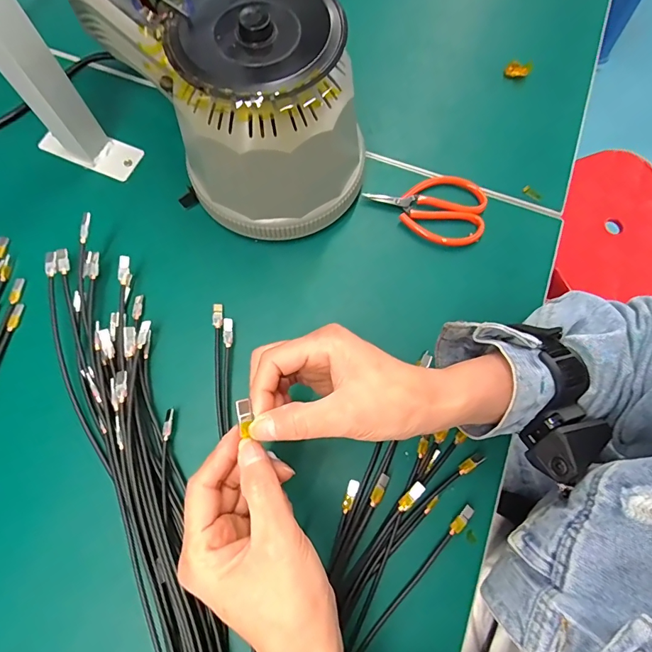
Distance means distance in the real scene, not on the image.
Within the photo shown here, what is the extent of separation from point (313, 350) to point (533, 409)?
0.518 feet

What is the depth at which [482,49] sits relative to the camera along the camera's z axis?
0.466 m

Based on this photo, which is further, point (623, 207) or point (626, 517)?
point (623, 207)

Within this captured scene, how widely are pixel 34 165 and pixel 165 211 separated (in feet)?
0.467

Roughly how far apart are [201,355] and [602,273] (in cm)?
71.3

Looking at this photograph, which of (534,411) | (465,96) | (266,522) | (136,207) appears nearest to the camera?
(266,522)

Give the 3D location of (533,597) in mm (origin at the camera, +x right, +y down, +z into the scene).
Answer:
(123, 161, 243)

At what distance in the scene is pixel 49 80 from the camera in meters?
0.325

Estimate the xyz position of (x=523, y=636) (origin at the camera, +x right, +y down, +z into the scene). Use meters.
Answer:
(0.115, 0.182, 0.240)

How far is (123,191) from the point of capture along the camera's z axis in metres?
0.397

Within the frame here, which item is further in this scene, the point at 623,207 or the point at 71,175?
the point at 623,207

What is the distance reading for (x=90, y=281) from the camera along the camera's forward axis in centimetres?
35.0

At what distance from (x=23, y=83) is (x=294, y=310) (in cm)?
27.4

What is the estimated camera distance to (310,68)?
267 millimetres

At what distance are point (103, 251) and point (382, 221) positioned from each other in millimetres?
257

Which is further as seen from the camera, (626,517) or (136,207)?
(136,207)

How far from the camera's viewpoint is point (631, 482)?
21.5 cm

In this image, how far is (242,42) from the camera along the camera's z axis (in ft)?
0.886

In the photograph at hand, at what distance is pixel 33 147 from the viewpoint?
1.349 feet

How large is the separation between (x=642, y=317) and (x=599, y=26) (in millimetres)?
364

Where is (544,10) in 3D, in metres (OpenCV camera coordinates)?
(0.241, -0.347, 0.444)

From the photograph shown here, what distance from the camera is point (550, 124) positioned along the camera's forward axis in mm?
429

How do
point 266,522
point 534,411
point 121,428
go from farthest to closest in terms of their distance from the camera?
point 121,428
point 534,411
point 266,522
